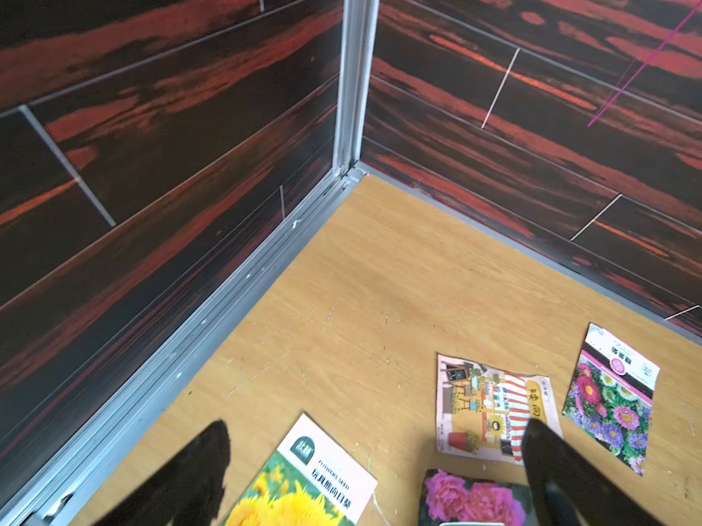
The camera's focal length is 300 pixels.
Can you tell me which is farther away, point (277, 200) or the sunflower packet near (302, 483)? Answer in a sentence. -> That's point (277, 200).
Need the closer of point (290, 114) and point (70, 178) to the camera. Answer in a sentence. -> It looks like point (70, 178) is nearer.
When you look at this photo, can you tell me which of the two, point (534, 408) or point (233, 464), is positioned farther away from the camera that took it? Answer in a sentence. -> Point (534, 408) is the farther one.
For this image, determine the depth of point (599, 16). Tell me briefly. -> Roughly 31.5 cm from the viewpoint.
